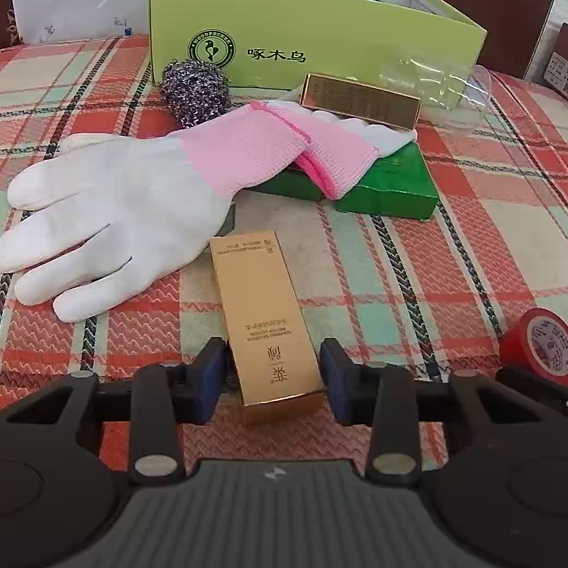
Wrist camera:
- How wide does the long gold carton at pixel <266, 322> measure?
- Approx. 2.8 centimetres.
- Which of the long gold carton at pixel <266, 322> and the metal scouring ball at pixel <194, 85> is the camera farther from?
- The metal scouring ball.
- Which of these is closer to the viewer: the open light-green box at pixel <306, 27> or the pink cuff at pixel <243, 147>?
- The pink cuff.
